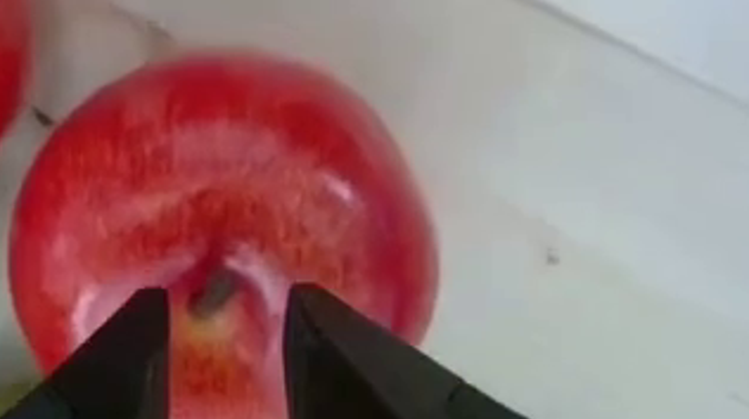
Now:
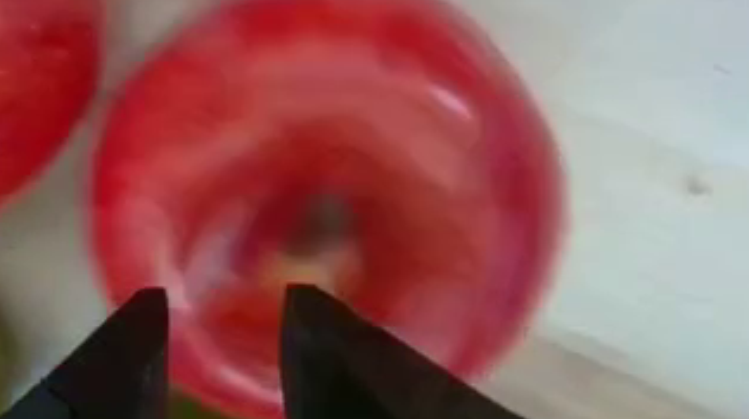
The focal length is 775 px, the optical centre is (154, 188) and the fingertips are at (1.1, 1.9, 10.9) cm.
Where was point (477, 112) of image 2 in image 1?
[365, 200]
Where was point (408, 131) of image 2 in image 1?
[305, 211]
